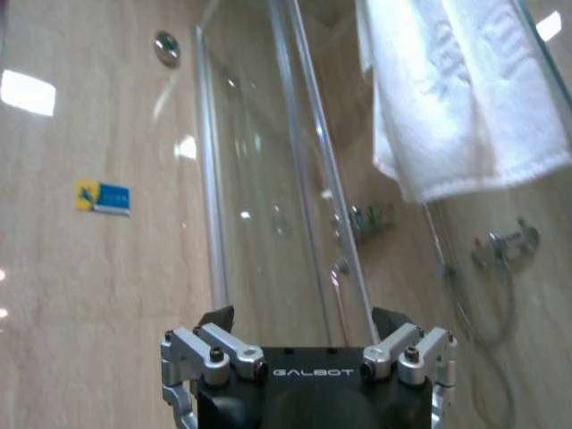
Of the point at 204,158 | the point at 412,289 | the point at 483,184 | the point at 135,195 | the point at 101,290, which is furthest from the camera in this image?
the point at 412,289

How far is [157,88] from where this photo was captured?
38.83 inches

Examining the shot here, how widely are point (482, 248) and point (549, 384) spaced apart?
376 millimetres

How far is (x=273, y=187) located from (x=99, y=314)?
1.582ft

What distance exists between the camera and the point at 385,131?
53.8 cm

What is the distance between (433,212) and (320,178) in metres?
0.79

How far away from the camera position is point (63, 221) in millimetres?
693

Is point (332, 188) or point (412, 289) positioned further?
point (412, 289)

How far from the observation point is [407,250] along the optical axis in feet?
4.37

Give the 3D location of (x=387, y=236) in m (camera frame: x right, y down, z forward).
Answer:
(0.489, 0.068, 1.413)

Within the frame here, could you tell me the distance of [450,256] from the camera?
1.18m

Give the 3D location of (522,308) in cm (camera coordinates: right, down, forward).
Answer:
(81.6, 23.7, 99.2)

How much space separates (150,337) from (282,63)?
0.64m

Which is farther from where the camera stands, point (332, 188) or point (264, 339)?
point (264, 339)

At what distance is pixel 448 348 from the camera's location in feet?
0.49

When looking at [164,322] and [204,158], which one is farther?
[204,158]

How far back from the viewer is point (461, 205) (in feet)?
3.81

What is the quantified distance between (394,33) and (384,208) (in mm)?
942

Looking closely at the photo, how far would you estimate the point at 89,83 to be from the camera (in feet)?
2.73

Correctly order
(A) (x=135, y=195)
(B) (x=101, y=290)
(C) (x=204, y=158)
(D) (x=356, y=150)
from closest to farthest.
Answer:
(B) (x=101, y=290) → (A) (x=135, y=195) → (C) (x=204, y=158) → (D) (x=356, y=150)

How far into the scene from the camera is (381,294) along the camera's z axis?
1.42 m

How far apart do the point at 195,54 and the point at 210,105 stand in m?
0.19

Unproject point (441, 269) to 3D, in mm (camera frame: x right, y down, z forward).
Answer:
(638, 161, 1195)
